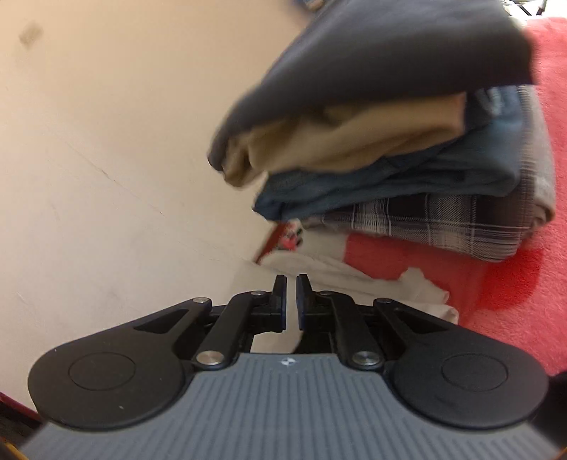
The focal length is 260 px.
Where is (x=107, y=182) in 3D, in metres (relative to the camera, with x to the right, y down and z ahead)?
(-0.576, -0.125, 0.703)

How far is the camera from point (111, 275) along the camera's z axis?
72.9 cm

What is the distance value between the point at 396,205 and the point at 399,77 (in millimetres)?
107

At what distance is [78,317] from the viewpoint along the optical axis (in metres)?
0.645

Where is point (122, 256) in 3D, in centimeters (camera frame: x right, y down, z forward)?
(-54.8, 11.5, 75.3)

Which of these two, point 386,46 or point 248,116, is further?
point 248,116

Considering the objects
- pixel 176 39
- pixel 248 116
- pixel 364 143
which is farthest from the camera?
pixel 176 39

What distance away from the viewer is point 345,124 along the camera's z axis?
0.132m

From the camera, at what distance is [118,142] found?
70.6 centimetres

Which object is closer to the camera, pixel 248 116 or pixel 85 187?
pixel 248 116

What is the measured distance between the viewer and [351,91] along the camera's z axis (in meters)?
0.116

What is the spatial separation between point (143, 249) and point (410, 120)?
35.18 inches

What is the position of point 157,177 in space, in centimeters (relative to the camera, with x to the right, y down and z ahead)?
(-44.1, -15.0, 81.3)

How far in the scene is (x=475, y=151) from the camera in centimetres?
11.7

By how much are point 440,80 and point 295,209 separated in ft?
0.613

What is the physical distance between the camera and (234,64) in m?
0.919

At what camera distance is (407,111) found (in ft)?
0.349

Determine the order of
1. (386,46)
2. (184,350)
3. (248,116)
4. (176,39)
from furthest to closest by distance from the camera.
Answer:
1. (176,39)
2. (248,116)
3. (386,46)
4. (184,350)

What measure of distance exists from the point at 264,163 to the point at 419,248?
14.3cm

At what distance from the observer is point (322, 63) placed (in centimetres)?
11.9

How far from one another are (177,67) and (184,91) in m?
0.100

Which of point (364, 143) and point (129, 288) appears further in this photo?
point (129, 288)

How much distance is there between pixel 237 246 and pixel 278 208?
792mm
